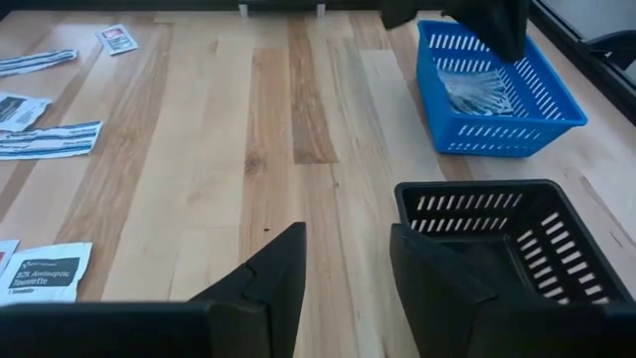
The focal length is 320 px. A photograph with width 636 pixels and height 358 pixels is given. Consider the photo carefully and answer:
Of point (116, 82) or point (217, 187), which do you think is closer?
point (217, 187)

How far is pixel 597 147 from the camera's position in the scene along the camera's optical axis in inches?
12.30

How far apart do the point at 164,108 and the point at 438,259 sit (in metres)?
0.319

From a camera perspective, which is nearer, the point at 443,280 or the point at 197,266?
the point at 443,280

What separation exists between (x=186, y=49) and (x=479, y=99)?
339 millimetres

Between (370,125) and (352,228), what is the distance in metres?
0.117

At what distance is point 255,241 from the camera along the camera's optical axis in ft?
0.785

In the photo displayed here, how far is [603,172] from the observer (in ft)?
0.961

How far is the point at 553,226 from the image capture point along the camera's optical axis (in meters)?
0.210

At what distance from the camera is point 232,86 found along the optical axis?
349 mm

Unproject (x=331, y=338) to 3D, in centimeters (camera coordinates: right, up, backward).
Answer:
(0.8, -10.0, -20.1)

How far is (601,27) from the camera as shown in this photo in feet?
1.376

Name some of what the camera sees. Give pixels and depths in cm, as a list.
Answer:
- black basket (517, 234): 23.7 cm

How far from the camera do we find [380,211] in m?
0.259

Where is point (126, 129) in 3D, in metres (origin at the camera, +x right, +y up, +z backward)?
(-0.181, 0.046, -0.303)

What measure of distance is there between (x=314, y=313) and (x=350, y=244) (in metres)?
0.057

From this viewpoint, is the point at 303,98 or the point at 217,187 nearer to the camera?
the point at 217,187

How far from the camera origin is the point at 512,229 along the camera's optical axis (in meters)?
0.239
